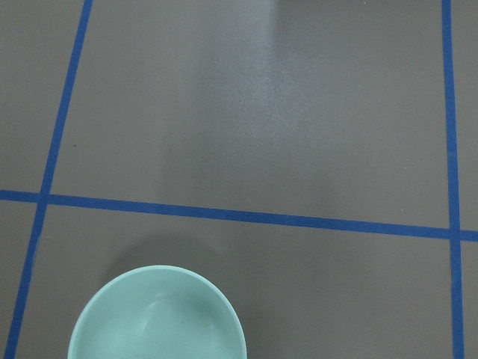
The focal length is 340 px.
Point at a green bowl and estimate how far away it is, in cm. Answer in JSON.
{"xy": [157, 312], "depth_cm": 31.2}
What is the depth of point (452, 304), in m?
0.314
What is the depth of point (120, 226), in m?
0.335
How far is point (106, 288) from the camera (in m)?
0.271
